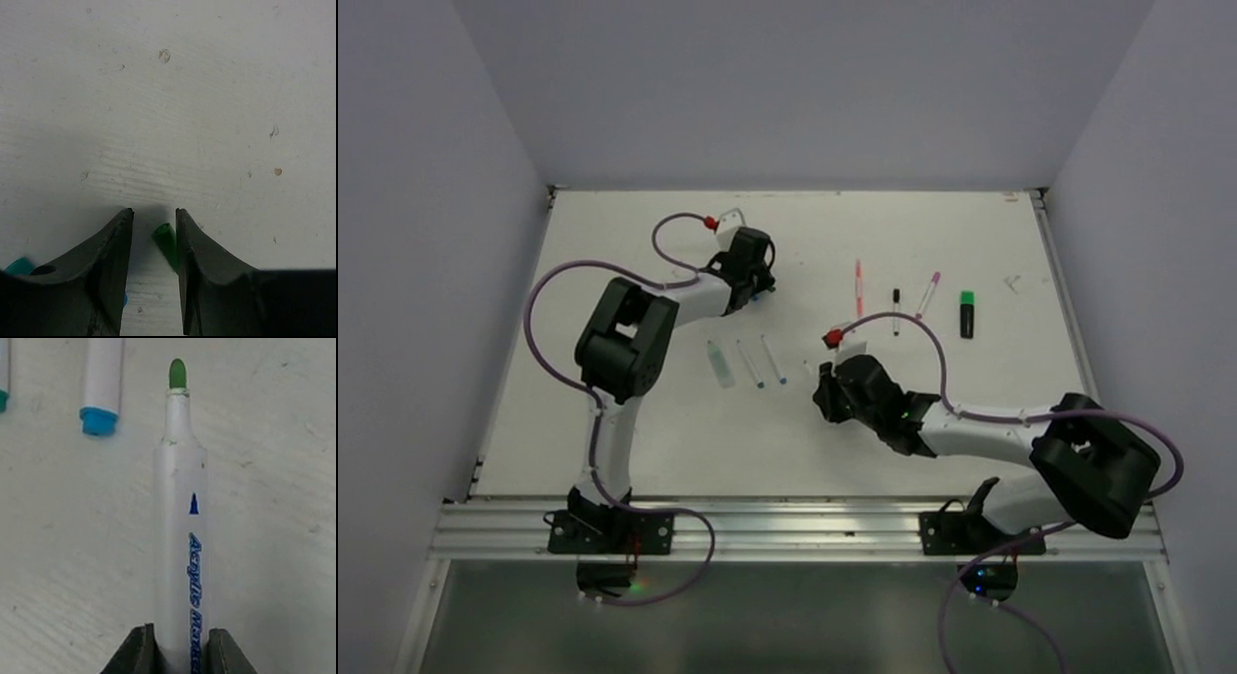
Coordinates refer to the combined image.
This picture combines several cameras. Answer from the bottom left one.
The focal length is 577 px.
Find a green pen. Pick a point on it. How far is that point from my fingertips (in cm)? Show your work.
Where the fingertips would meet: pixel (181, 619), depth ≈ 14.9 cm
Green pen: pixel (183, 510), depth ≈ 13.4 cm
Ahead = object depth - fingertip depth = 13.4 - 14.9 = -1.5 cm
Right of the fingertips ≈ 0.1 cm
Down from the fingertips ≈ -2.7 cm
Straight-line distance = √(ahead² + right² + down²) = √((-1.5)² + 0.1² + (-2.7)²) = 3.1 cm
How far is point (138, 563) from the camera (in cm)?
19.0
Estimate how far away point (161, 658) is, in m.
0.129
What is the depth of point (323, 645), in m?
0.175
